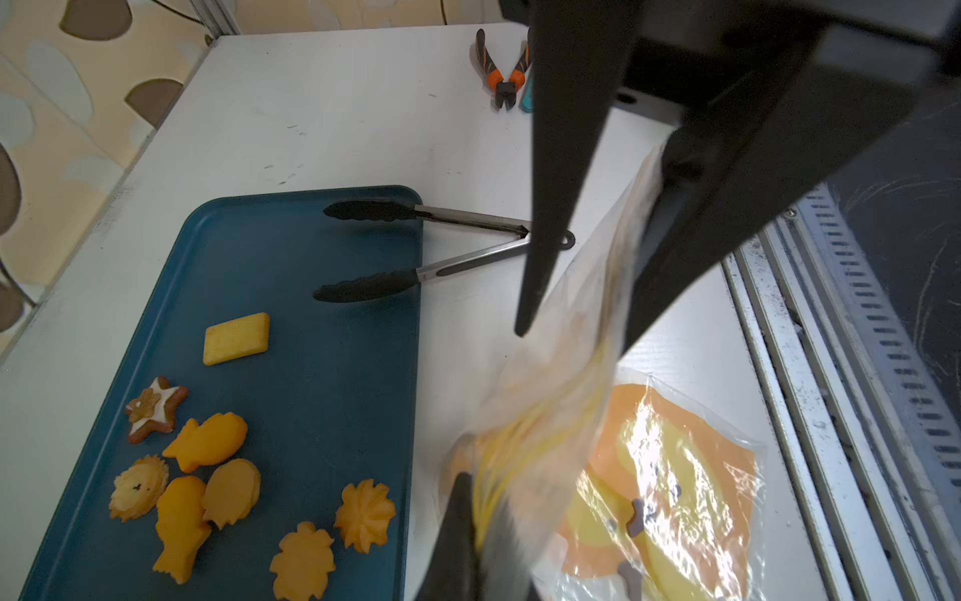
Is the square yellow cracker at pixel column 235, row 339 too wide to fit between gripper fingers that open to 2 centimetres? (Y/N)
Y

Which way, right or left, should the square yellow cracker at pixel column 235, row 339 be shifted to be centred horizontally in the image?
Right

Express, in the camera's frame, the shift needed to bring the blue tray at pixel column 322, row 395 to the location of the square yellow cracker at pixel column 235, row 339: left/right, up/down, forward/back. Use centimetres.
8.6 centimetres to the left; 4.2 centimetres up; 1.7 centimetres forward

